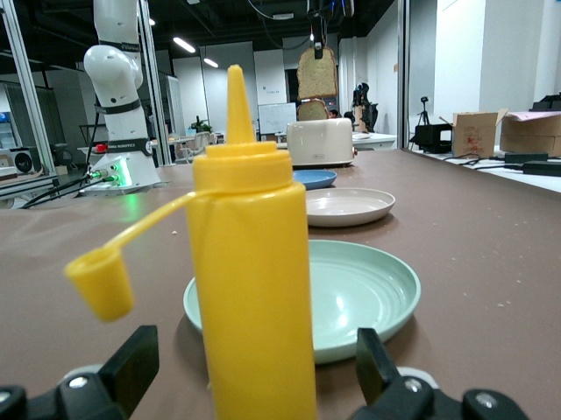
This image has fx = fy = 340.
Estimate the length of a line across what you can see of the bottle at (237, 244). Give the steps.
True span ≈ 4.3 cm
Endpoints: (192, 248), (307, 240)
Apparent span = √((307 − 192)² + (248 − 240)²) = 115 px
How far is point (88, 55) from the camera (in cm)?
85.8
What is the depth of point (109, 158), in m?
1.000
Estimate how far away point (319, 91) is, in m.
1.080
